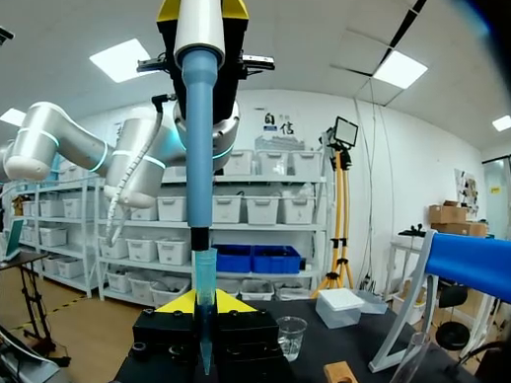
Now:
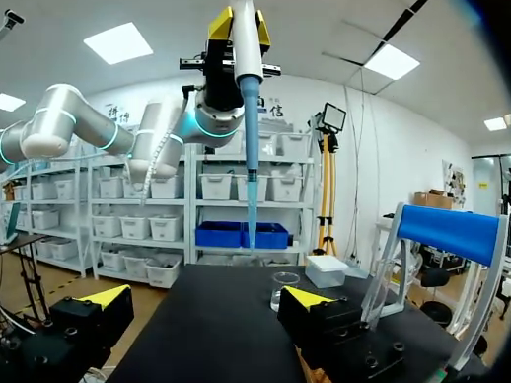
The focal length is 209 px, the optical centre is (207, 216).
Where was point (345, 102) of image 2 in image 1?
[356, 115]
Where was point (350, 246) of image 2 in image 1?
[365, 267]
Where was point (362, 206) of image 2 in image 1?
[377, 225]
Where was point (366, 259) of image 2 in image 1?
[381, 278]
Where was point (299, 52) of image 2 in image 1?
[307, 66]
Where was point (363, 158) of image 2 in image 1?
[376, 174]
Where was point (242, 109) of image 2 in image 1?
[231, 121]
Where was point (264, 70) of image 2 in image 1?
[250, 61]
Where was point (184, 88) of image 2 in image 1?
[155, 99]
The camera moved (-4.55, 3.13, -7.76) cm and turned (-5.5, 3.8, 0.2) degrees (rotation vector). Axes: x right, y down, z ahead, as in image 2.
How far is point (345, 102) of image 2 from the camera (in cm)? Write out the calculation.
In image 1: (356, 115)
Lens distortion: too large to triangulate
Depth by eye ≈ 206.5 cm
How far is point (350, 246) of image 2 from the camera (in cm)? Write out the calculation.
In image 1: (365, 267)
Lens distortion: too large to triangulate
Depth by eye ≈ 222.8 cm
